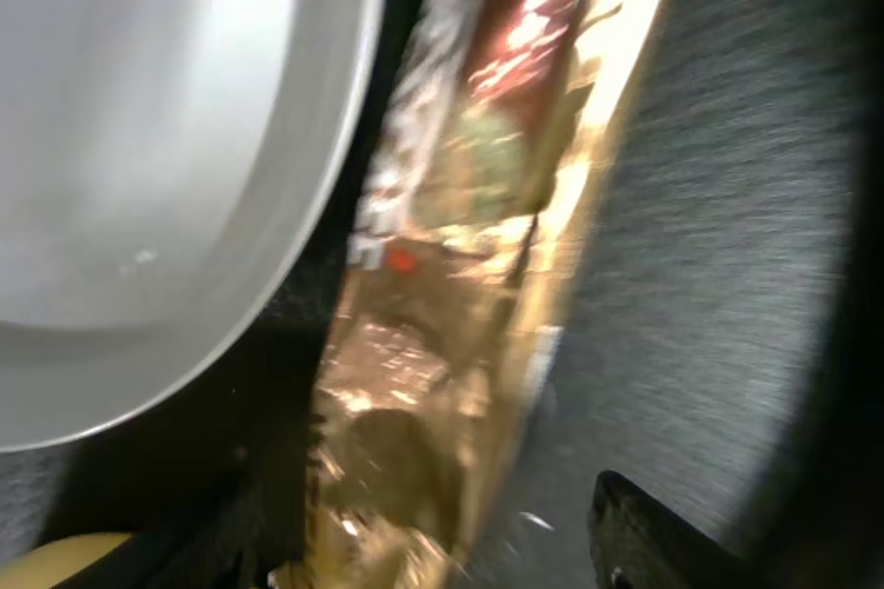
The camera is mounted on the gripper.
To aim at the shiny gold-brown wrapper, where should the TCP go, across and up or down?
1.0 cm right, 4.9 cm up

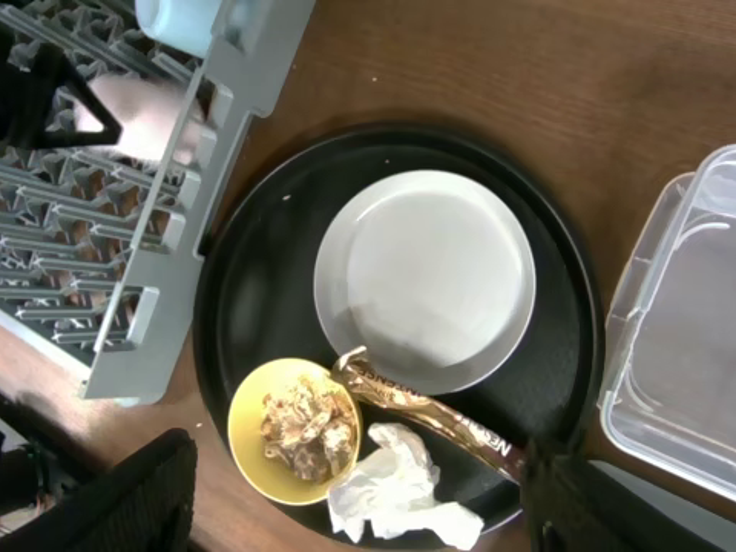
To aim at the yellow bowl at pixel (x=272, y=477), where should the TCP go, across and up or down?
7.2 cm left, 26.3 cm down

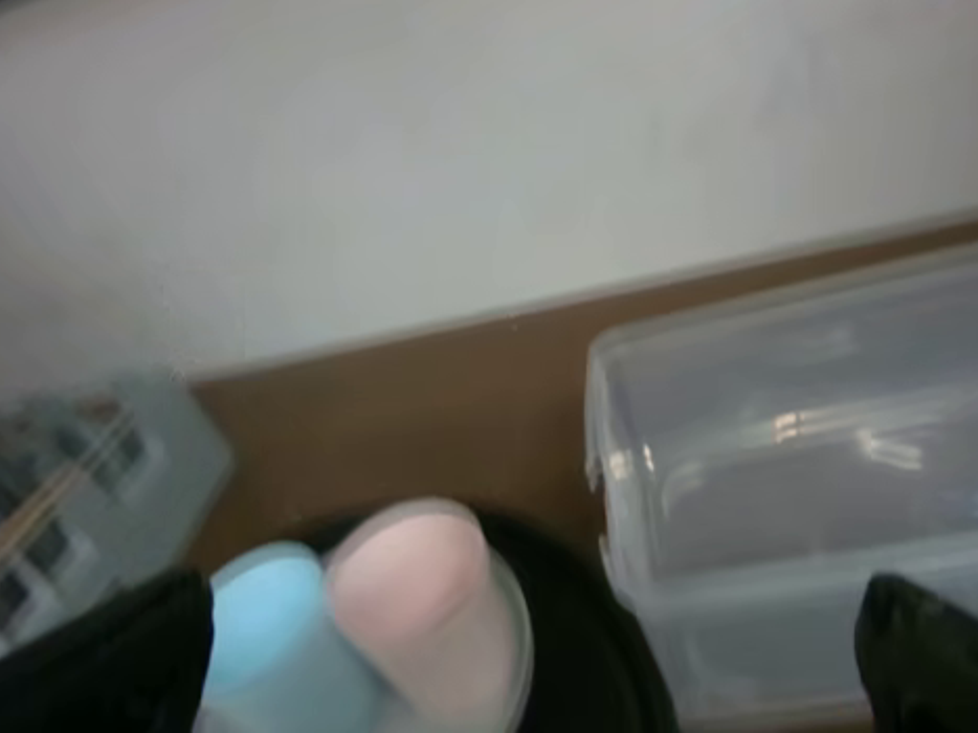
To aim at the light blue cup, where should the TCP go, across and up or down?
10.4 cm left, 18.0 cm down

